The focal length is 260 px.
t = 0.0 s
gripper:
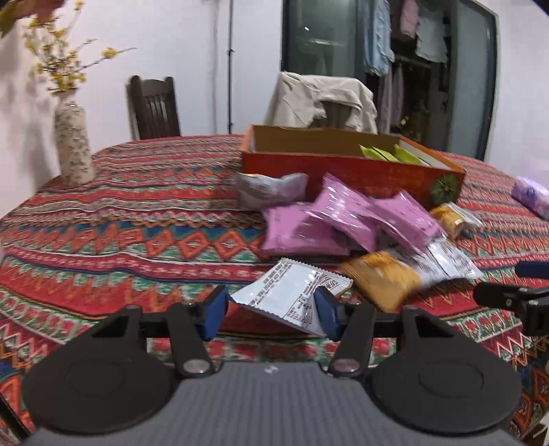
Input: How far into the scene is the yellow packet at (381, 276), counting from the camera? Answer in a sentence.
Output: The range from the camera to the yellow packet at (381, 276) is 7.3 in.
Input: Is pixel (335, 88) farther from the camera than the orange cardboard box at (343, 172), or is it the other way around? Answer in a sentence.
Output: Of pixel (335, 88) and the orange cardboard box at (343, 172), the one sitting further away is pixel (335, 88).
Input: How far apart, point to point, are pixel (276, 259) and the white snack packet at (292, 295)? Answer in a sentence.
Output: The estimated distance from the white snack packet at (292, 295) to pixel (276, 259) is 3.4 in.
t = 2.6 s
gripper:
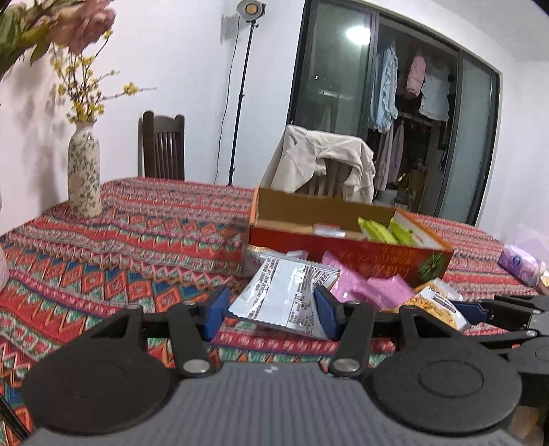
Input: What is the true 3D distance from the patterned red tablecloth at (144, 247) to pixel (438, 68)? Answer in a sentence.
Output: As the crow flies, the patterned red tablecloth at (144, 247) to pixel (438, 68) is 139.4 in.
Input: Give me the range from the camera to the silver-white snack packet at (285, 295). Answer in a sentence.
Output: From where the picture was taken, the silver-white snack packet at (285, 295) is about 5.8 in away.
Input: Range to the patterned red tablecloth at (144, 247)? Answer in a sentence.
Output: Along the camera's viewing axis, the patterned red tablecloth at (144, 247) is 14.0 in out.
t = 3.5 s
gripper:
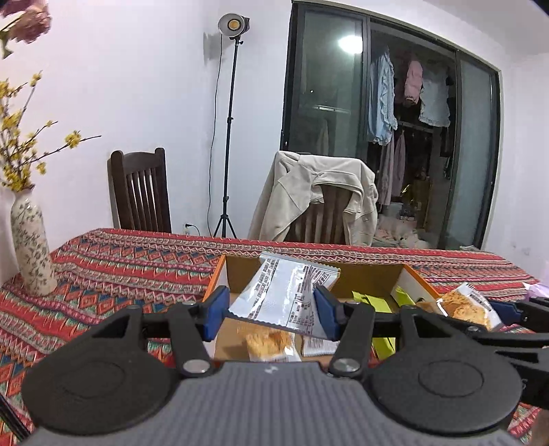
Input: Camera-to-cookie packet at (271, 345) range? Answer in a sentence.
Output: The z-distance from the camera to the cookie packet at (271, 345) is 10.7 in.
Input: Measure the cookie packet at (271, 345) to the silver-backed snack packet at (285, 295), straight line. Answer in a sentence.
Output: The estimated distance from the silver-backed snack packet at (285, 295) to the cookie packet at (271, 345) is 6.2 in.
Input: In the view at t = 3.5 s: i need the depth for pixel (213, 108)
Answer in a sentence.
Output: The range from the camera to pixel (213, 108) is 63.1 in.
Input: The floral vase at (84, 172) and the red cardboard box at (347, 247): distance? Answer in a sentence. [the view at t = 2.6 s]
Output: The red cardboard box at (347, 247) lies at a distance from the floral vase at (84, 172) of about 18.5 in.
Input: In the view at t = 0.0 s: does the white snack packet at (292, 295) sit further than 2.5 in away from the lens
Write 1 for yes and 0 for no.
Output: 1
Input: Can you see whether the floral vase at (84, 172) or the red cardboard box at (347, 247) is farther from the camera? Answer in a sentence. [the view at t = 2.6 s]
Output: Of the floral vase at (84, 172) and the red cardboard box at (347, 247), the one sitting further away is the floral vase.
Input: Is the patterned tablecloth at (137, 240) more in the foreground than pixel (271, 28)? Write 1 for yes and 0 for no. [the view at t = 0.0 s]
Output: 1
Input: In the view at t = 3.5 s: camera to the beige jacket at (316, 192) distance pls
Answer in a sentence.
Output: The beige jacket at (316, 192) is at a depth of 46.2 in.
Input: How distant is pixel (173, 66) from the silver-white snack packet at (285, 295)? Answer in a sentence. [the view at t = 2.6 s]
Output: The silver-white snack packet at (285, 295) and pixel (173, 66) sit about 45.7 in from each other.
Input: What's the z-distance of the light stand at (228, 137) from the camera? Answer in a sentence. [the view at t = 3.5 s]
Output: The range from the camera to the light stand at (228, 137) is 66.3 in.
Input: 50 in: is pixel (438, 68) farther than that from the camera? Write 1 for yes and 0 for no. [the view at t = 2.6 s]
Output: 1
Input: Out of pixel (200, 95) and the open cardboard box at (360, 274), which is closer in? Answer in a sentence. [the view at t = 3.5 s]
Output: Weighing pixel (200, 95) against the open cardboard box at (360, 274) for camera distance, the nearer is the open cardboard box at (360, 274).
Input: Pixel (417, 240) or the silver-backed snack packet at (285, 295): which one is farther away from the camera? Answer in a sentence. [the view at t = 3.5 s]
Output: Ranking pixel (417, 240) and the silver-backed snack packet at (285, 295) by depth, the farther comes out as pixel (417, 240).
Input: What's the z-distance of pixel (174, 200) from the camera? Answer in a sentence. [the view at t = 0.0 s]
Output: The z-distance from the camera to pixel (174, 200) is 12.8 in.
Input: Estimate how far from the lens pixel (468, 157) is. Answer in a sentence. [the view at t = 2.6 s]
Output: Pixel (468, 157) appears at a camera distance of 80.8 in.
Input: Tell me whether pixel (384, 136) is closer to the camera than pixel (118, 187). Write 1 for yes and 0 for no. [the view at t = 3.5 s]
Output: 0
